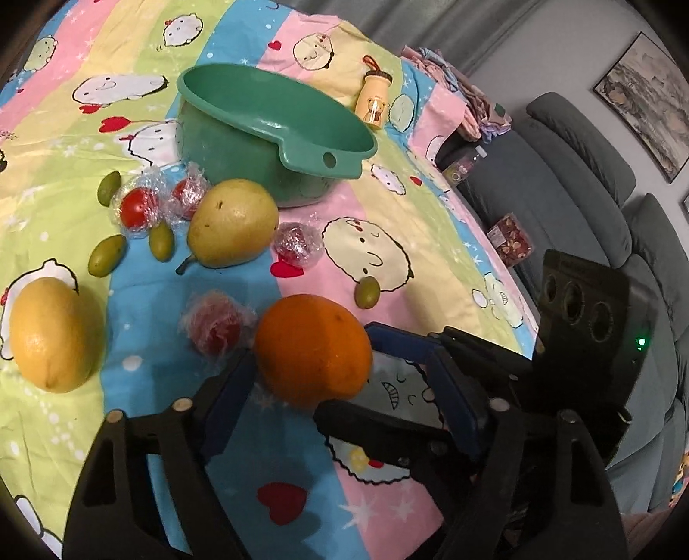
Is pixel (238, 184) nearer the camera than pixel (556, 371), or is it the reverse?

pixel (556, 371)

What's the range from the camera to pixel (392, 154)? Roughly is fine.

20in

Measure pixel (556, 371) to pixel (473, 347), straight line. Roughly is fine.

3in

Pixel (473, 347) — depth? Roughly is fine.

6in

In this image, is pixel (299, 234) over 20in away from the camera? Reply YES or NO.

NO

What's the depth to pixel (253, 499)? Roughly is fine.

4in

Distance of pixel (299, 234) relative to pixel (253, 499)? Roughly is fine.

7in

